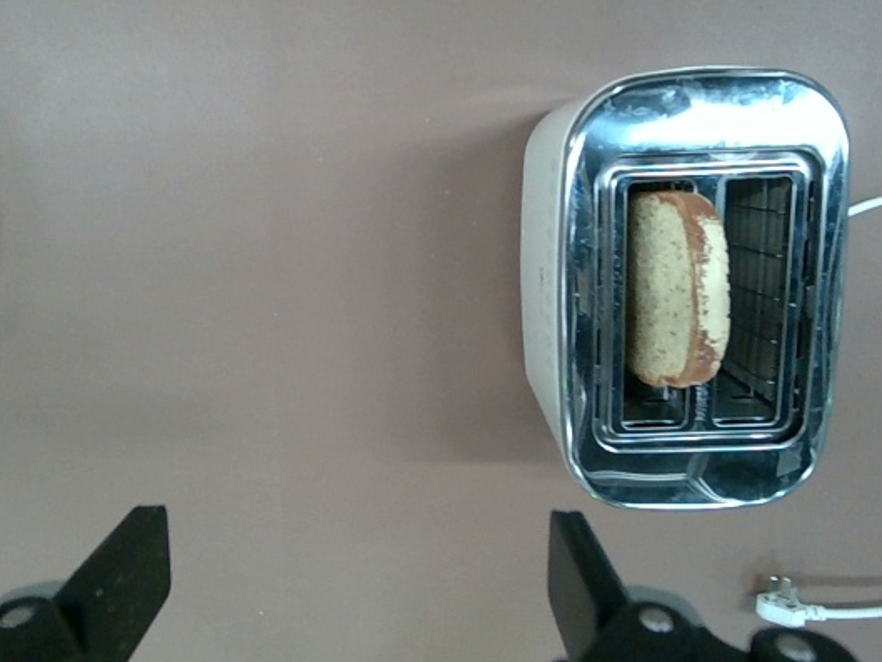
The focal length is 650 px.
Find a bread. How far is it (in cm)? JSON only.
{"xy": [679, 287], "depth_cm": 33.0}
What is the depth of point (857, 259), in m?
0.523
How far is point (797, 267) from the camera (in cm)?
35.3
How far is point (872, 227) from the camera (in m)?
0.518
